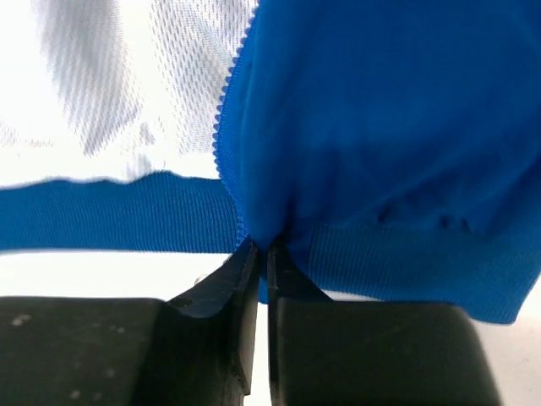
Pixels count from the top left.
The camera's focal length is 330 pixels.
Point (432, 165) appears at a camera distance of 0.130m.
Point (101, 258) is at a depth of 0.173m.
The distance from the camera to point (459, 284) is 0.144m.
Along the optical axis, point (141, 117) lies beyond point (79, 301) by 0.107m.
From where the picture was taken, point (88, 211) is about 0.161m away.
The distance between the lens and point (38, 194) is 0.165m.
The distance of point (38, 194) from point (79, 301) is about 0.165m.
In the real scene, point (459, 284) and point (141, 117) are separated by 0.155m, point to point.
